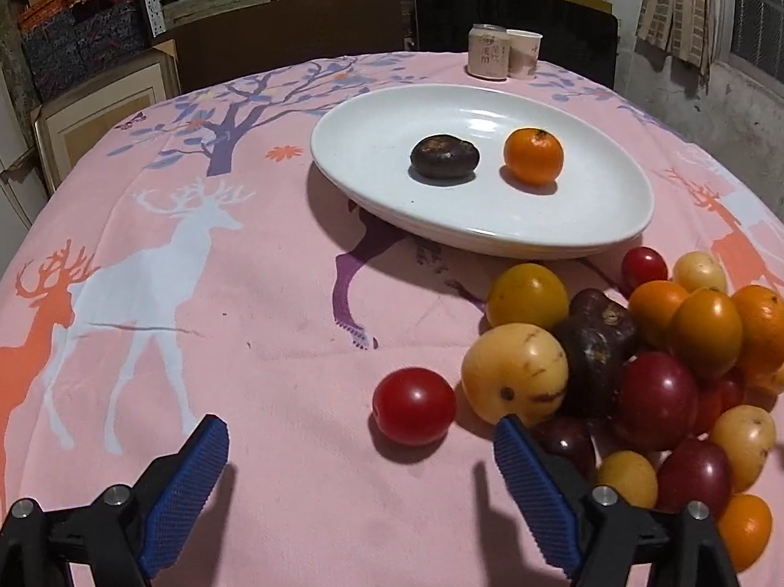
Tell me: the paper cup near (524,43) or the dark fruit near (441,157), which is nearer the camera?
The dark fruit
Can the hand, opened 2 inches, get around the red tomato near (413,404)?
Yep
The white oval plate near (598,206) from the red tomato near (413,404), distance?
8.4 inches
